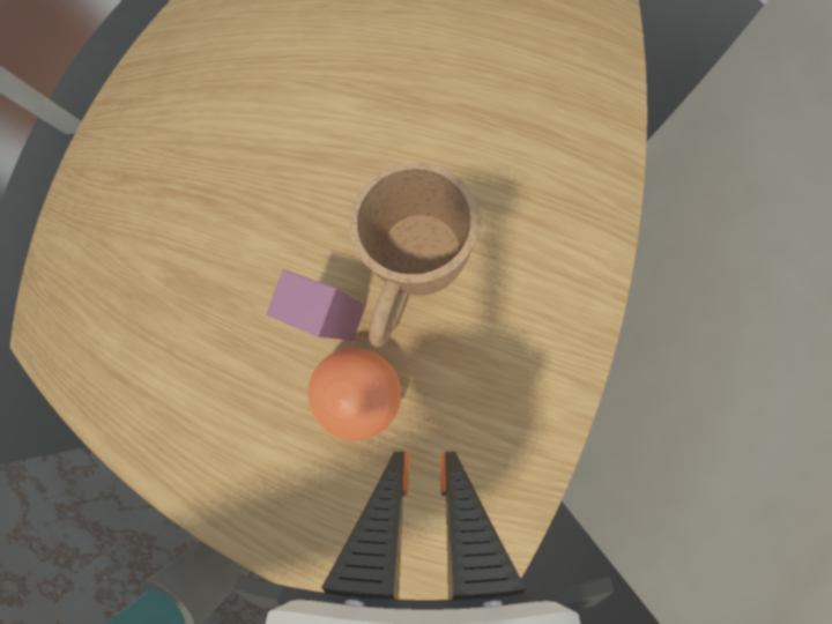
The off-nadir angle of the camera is 7 degrees.
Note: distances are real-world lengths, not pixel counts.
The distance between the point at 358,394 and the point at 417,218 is 15.2 cm.
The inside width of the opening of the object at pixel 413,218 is 7.0 cm.
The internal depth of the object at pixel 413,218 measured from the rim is 7.2 cm.
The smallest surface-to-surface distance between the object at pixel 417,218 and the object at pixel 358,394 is 0.6 cm.
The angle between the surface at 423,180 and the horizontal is 89 degrees.
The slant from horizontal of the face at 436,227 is 1 degree.
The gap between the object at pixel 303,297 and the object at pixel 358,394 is 0.7 cm.
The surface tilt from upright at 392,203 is 3 degrees.
